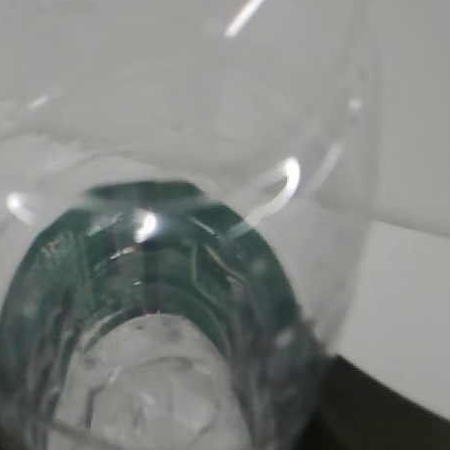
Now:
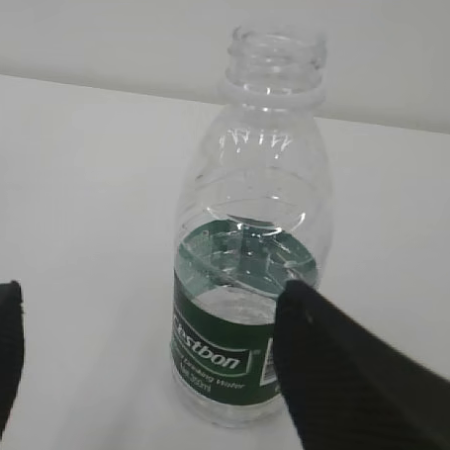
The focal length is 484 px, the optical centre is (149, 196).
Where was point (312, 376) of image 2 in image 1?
on the gripper
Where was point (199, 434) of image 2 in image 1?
out of view
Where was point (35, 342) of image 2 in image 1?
out of view
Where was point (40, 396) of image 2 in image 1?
out of view
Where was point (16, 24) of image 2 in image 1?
out of view
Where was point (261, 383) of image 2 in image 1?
out of view
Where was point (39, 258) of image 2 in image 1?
out of view
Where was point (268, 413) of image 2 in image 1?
out of view
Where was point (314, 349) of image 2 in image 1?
on the gripper
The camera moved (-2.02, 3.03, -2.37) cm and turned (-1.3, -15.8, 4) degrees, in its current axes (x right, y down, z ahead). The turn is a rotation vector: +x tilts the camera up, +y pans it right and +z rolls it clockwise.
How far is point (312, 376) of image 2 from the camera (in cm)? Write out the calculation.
Same point in image 1: it moves with the camera, so can't triangulate
Estimated depth ≈ 9.6 cm
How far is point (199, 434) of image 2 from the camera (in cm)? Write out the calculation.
Same point in image 1: out of view, so can't triangulate
Estimated depth ≈ 22.4 cm
